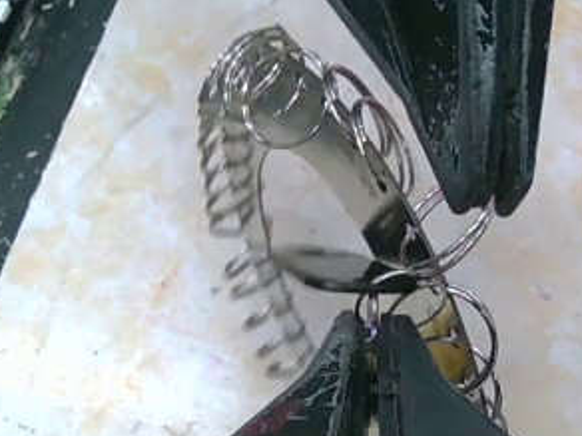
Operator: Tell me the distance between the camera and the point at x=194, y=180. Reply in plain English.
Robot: By my estimate, the point at x=194, y=180 is 360 millimeters from the camera.
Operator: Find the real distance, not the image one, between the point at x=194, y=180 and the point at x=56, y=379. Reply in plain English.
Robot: The 3D distance between the point at x=194, y=180 and the point at x=56, y=379 comes to 101 millimeters.
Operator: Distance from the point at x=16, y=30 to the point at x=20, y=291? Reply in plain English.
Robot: The segment joining the point at x=20, y=291 and the point at x=16, y=30 has a length of 130 millimeters.
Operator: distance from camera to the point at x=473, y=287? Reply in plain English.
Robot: The range from the camera to the point at x=473, y=287 is 352 millimeters.
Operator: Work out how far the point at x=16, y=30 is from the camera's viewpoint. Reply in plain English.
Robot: Seen from the camera, the point at x=16, y=30 lies at a depth of 388 millimeters.
